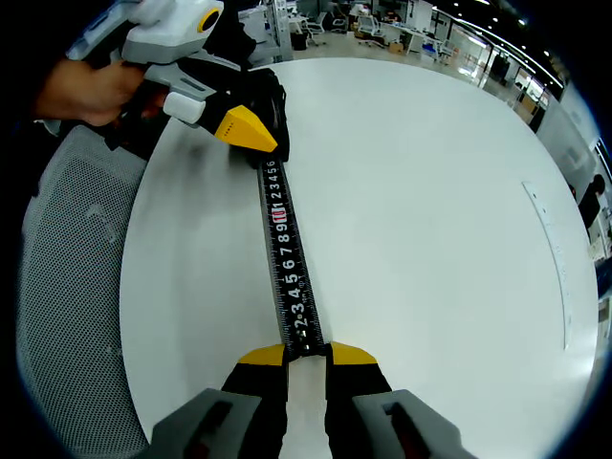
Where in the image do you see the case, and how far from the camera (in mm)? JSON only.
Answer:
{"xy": [269, 100], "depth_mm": 147}

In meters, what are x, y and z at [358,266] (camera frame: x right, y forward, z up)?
(0.035, 0.141, -0.017)

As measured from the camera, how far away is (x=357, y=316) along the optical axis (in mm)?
129

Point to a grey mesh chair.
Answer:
[67, 288]

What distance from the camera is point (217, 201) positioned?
17.0cm

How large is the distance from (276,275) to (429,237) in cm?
12.3

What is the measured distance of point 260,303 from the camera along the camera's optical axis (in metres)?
0.136

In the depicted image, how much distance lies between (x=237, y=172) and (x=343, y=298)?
0.150 metres

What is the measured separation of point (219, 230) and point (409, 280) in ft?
0.514

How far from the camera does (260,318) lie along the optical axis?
0.433 feet

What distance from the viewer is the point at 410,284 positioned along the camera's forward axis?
0.437ft

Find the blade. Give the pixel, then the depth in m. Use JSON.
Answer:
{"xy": [288, 277], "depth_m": 0.120}

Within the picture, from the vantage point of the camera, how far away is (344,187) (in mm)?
165

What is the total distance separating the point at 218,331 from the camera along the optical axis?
130 millimetres

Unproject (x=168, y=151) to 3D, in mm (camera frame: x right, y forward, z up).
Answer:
(-196, 213, 129)

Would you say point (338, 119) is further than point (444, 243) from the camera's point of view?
Yes

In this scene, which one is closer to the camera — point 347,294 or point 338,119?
point 347,294

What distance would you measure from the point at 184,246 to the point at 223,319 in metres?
0.076

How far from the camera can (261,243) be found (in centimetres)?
15.2

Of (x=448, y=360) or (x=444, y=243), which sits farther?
(x=444, y=243)
